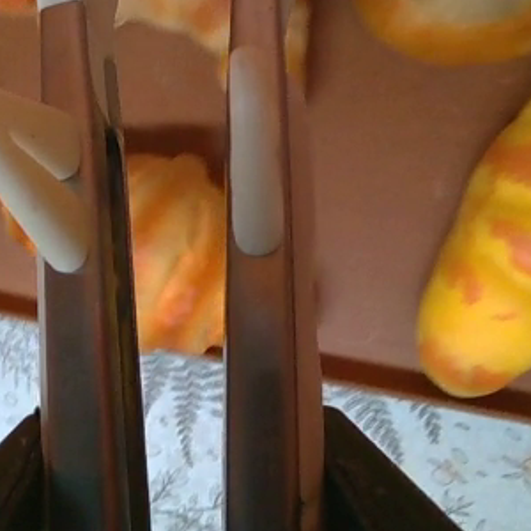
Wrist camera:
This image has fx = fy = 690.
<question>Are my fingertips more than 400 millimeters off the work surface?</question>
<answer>No.</answer>
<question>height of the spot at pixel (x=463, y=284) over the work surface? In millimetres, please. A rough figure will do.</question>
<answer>33 millimeters.</answer>
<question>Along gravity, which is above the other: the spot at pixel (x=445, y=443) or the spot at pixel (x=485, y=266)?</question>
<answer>The spot at pixel (x=485, y=266).</answer>
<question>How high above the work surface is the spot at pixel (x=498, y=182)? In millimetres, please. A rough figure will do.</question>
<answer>32 millimeters.</answer>
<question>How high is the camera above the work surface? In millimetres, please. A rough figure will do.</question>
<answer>285 millimeters.</answer>
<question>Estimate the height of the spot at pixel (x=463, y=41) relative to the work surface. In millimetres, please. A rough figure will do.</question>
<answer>35 millimeters.</answer>
